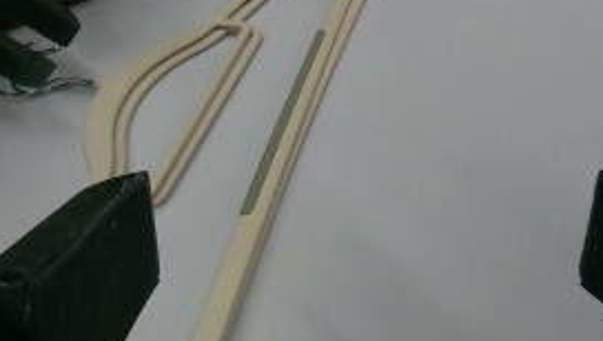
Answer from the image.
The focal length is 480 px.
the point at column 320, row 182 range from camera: 242 millimetres
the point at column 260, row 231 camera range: 219 millimetres
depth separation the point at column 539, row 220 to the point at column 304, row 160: 36 millimetres
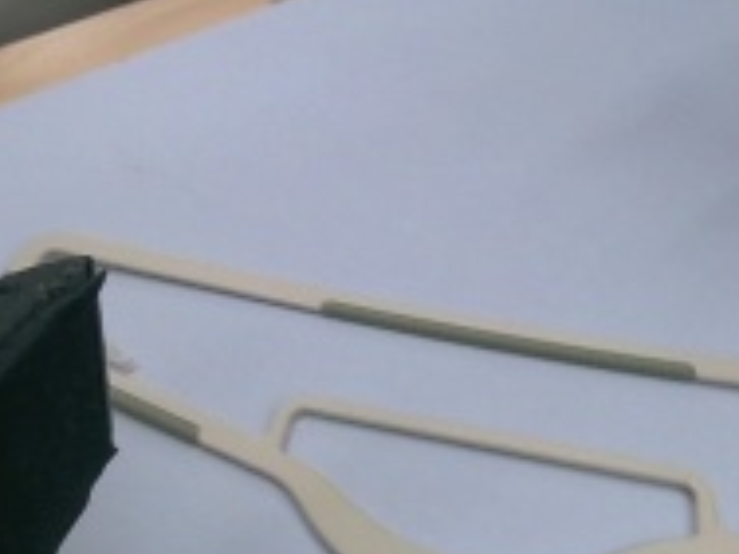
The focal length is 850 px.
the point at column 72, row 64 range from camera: 513 millimetres
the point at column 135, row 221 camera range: 386 millimetres
